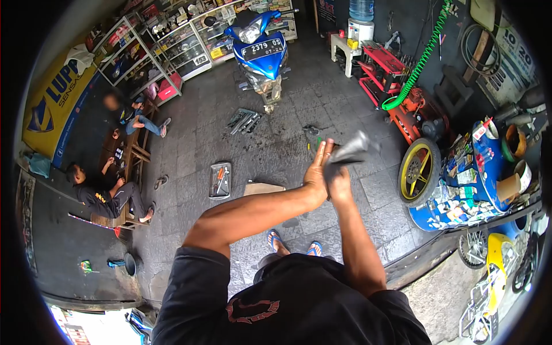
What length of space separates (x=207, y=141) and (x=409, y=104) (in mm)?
2029

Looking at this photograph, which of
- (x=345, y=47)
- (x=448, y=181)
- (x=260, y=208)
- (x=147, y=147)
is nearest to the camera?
(x=260, y=208)

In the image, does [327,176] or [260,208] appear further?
[327,176]

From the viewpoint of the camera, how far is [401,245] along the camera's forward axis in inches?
43.76

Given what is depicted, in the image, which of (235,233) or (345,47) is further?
(345,47)

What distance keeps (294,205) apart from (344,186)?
0.448 ft

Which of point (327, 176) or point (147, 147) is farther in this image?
point (147, 147)

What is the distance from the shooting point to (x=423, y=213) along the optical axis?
3.378 ft

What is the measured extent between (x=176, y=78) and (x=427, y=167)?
10.680 feet

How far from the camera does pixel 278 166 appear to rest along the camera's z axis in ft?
5.107

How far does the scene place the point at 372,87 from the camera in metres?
1.661

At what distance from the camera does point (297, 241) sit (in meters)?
1.306

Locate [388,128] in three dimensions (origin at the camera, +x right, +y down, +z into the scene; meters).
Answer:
(1.026, -0.423, 1.498)

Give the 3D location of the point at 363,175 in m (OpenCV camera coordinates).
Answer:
(0.678, 0.030, 1.411)

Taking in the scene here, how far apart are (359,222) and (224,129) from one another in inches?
67.67

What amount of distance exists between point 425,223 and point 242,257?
1510mm

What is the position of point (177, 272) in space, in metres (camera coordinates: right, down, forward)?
(-0.155, 0.145, 0.190)

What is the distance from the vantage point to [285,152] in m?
1.607

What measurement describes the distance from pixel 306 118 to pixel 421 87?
1215 mm

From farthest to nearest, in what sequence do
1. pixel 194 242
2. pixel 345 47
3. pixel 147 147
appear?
pixel 147 147 > pixel 345 47 > pixel 194 242

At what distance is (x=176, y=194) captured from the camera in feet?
5.354

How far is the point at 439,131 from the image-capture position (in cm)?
95.6

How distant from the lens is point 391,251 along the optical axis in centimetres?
112.1
